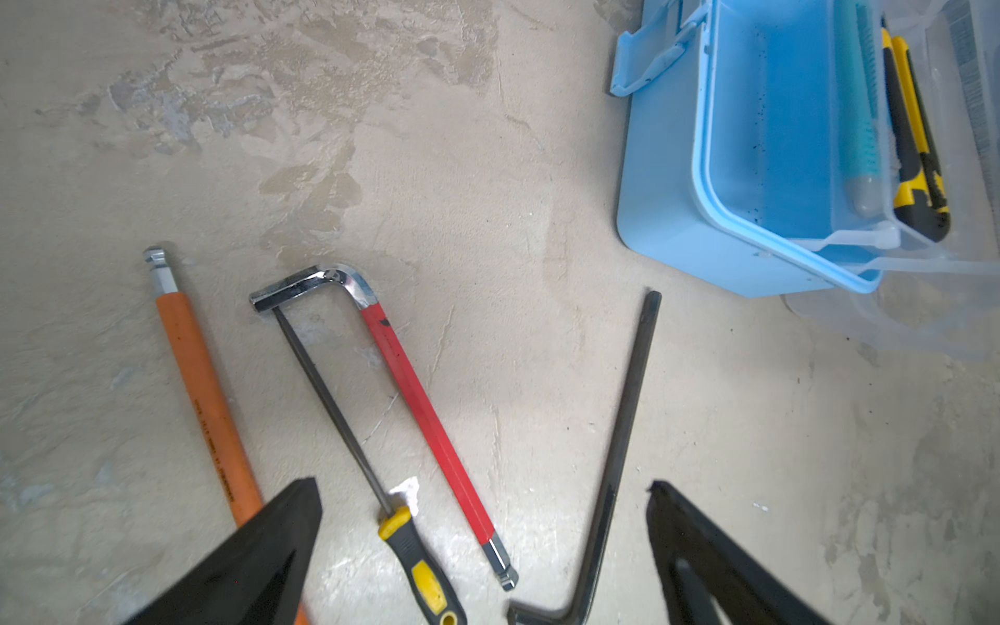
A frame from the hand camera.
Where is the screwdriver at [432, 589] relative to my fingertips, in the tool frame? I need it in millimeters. left by 21 millimeters, down by 95 millimeters, forward by 27 millimeters
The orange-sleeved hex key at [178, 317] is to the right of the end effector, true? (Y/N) N
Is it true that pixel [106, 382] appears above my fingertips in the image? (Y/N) Y
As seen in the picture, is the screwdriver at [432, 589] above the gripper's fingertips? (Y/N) N
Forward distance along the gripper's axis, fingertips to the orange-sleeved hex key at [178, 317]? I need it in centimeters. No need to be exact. approx. 7 centimeters
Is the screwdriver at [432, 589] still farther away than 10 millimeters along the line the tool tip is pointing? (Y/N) Y
